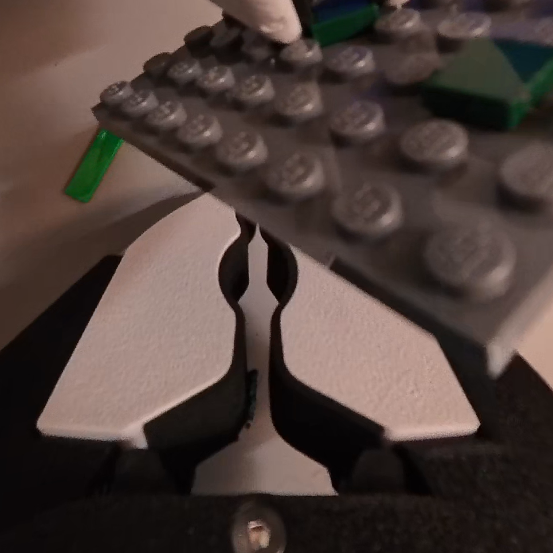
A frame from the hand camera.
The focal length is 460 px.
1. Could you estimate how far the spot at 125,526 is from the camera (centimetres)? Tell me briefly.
5.4 cm.
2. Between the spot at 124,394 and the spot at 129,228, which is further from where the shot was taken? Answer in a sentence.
That's the spot at 129,228.
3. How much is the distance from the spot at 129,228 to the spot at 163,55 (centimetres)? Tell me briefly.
About 10.0 cm, straight-line.
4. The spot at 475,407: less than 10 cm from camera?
Yes
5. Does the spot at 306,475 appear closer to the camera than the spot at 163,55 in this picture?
No
